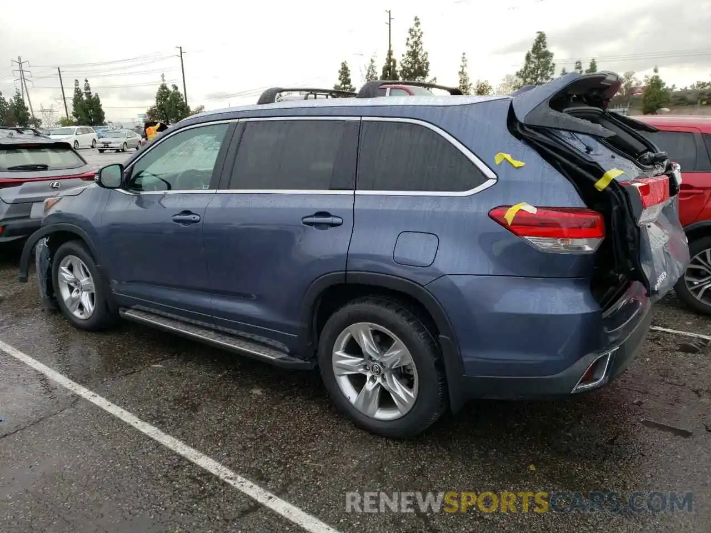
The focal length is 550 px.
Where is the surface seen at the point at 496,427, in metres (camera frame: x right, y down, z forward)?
(0.81, 0.93, 3.15)

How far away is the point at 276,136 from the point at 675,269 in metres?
2.37

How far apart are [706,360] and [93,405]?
4.28 meters

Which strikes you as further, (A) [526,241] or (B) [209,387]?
(B) [209,387]

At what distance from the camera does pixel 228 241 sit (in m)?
3.36

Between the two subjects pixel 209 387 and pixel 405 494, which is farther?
pixel 209 387

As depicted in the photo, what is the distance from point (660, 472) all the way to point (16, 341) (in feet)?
15.5

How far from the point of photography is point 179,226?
143 inches

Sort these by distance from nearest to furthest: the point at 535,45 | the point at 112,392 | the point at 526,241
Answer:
the point at 526,241, the point at 112,392, the point at 535,45

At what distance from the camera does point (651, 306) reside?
302 centimetres

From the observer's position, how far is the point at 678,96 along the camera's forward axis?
4753 cm

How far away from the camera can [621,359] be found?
2637 millimetres

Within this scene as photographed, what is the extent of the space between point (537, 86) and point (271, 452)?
237 centimetres

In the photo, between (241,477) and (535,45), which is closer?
(241,477)

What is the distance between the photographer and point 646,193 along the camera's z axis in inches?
99.6

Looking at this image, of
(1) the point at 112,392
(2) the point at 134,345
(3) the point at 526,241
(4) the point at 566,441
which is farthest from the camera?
(2) the point at 134,345

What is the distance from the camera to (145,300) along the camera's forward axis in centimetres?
403

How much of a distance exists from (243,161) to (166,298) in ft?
3.82

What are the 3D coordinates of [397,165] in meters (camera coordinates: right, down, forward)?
(0.22, -0.52, 2.84)

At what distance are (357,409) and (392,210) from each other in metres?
1.14

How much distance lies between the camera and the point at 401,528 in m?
2.37

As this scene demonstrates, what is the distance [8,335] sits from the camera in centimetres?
469

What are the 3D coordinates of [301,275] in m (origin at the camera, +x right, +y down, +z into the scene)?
(-0.30, 0.05, 3.04)
